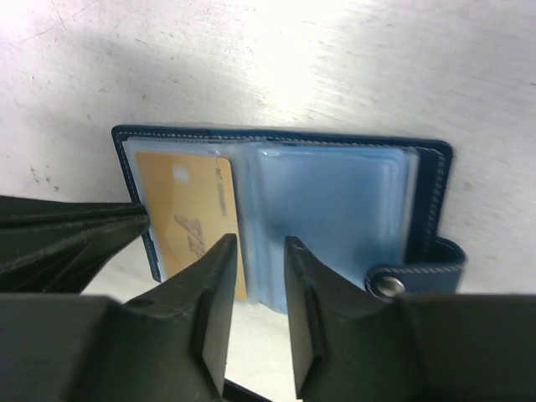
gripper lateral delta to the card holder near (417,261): 67 millimeters right.
